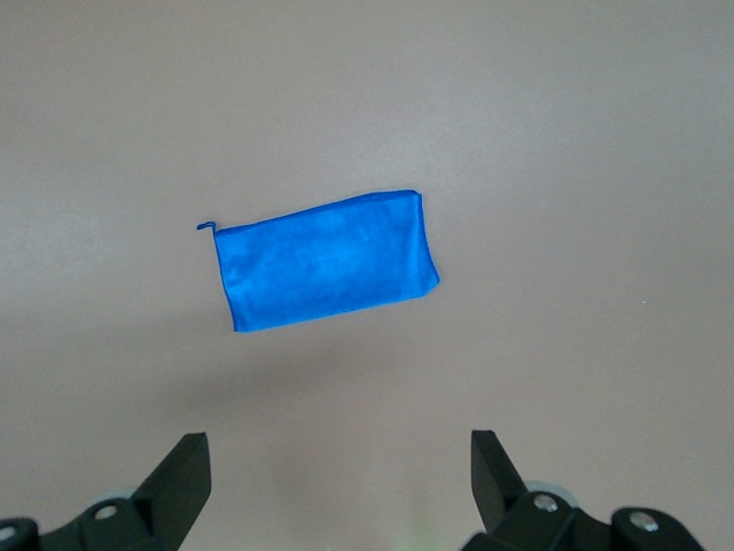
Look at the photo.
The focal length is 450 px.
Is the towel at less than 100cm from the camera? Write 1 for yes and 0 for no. 1
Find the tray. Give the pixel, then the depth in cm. No tray in view, so I can't say.
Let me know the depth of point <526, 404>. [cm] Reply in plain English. Point <526, 404> sits about 64.4cm away.
